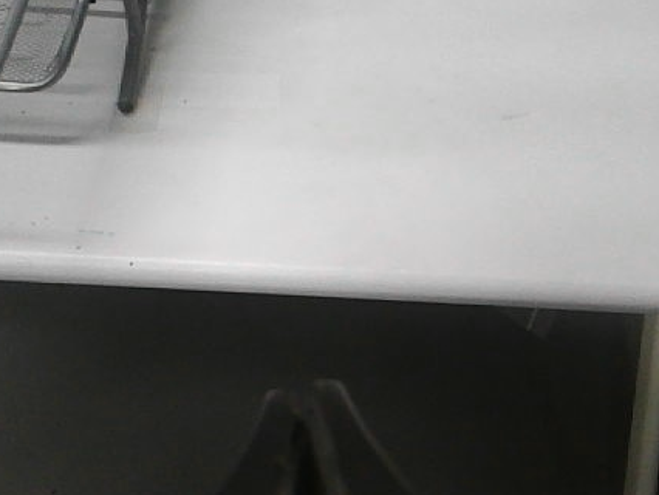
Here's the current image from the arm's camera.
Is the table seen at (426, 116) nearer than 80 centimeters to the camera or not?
yes
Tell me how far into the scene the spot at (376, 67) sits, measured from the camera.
About 0.509 meters from the camera.
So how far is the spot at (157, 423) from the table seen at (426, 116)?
Estimated: 0.781 meters.
